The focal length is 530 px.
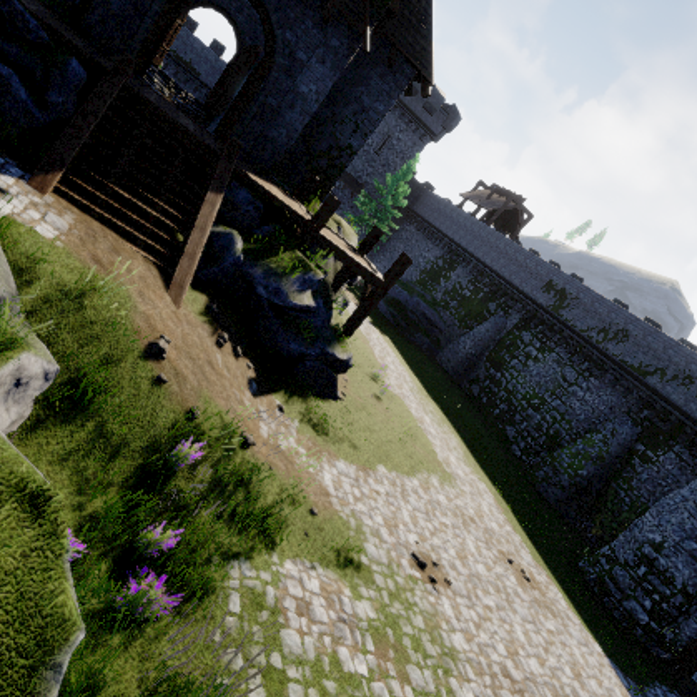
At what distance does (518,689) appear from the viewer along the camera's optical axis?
11.0 metres

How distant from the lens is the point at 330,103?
63.5 feet

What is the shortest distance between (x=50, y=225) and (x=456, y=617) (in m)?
11.3

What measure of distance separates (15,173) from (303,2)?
9679 mm

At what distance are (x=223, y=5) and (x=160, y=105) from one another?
44.8 ft

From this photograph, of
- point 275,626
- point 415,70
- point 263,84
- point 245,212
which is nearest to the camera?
point 275,626

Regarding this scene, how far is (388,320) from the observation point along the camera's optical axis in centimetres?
3972

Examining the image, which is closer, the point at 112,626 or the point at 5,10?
the point at 112,626

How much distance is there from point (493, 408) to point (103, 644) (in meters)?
32.6

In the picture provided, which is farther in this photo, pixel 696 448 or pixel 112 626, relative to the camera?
pixel 696 448

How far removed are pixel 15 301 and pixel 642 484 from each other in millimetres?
27828

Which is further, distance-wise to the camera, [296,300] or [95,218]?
[296,300]

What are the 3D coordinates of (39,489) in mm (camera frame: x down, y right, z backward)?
(1265, -2757, -4575)

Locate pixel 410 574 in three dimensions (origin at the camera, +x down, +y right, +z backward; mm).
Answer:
(5106, 1373, -11748)

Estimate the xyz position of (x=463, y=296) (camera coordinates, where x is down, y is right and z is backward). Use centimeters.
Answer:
(-412, 938, -4447)

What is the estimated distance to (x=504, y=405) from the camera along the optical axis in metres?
35.3

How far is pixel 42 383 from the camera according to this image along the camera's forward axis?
6.83 m

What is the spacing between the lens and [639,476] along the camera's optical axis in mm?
26493

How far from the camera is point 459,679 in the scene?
32.4 feet

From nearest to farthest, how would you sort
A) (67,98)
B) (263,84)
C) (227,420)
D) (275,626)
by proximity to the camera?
(275,626) < (227,420) < (67,98) < (263,84)

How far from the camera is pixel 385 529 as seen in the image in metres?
12.7

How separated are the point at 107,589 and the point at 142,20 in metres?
14.2

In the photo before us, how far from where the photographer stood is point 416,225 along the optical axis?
2213 inches
